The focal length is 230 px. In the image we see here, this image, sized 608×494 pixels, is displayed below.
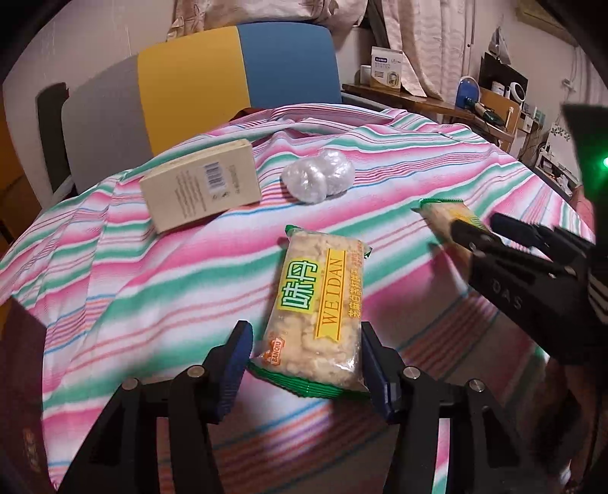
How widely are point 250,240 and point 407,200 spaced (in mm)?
161

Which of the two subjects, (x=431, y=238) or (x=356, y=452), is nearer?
(x=356, y=452)

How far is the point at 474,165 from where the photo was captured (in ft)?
0.974

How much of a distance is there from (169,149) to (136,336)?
0.927ft

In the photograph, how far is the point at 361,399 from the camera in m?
0.097

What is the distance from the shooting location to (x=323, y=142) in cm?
30.9

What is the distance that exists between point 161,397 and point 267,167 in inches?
9.49

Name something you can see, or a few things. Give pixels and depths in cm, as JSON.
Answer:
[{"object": "WEIDAN snack packet", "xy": [319, 300], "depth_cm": 11.3}, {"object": "striped cloth", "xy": [152, 274], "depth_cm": 13.2}, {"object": "cluttered wooden shelf", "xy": [426, 101], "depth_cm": 71.6}, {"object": "beige box", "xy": [201, 186], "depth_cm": 16.4}]

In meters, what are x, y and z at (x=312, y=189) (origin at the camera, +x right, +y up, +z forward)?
(0.009, 0.066, 0.194)

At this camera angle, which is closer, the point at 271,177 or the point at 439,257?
the point at 439,257

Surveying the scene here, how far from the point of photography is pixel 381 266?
6.22 inches

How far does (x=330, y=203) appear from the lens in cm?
20.7

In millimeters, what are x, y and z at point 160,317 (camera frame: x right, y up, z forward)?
(-88, -32, 124)

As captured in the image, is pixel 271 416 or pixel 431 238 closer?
pixel 271 416

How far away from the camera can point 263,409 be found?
96 millimetres

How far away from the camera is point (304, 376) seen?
0.093 metres

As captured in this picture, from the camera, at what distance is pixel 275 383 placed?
4.11 inches

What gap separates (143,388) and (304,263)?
3.95 inches
